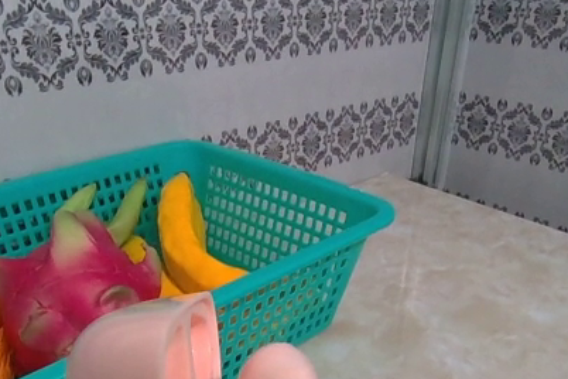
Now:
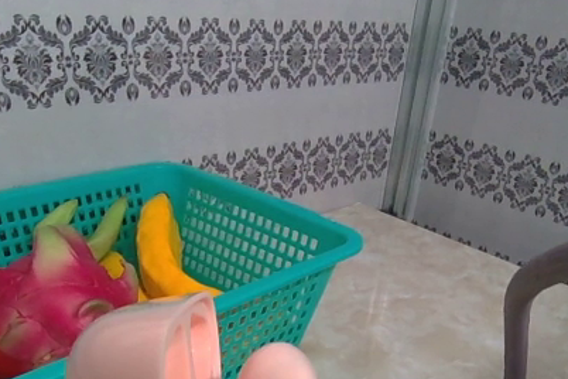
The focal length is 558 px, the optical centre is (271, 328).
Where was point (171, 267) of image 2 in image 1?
[194, 249]
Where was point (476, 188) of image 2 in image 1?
[511, 151]
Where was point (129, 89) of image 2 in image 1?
[142, 65]
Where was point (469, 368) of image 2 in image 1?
[512, 341]
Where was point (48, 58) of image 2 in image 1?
[57, 37]
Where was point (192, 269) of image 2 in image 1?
[217, 250]
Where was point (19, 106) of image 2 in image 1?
[30, 90]
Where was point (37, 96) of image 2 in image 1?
[48, 78]
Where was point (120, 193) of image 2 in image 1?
[139, 174]
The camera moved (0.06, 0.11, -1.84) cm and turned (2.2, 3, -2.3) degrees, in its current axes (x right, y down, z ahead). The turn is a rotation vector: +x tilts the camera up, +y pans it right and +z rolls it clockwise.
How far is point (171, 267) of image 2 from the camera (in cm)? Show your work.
Same point in image 1: (194, 249)
Lens distortion: small
Corrected for the turn = (194, 249) rotated by (-2.2, -3, 2.3) degrees = (167, 267)
Shift in x = 167 - 171 = -4 px, too small to triangulate
Depth ≈ 44.9 cm
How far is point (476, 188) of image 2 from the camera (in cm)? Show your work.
Same point in image 1: (511, 151)
Lens distortion: small
Corrected for the turn = (511, 151) rotated by (-2.2, -3, 2.3) degrees = (481, 187)
Shift in x = 481 - 476 = 5 px, too small to triangulate
Depth ≈ 76.3 cm
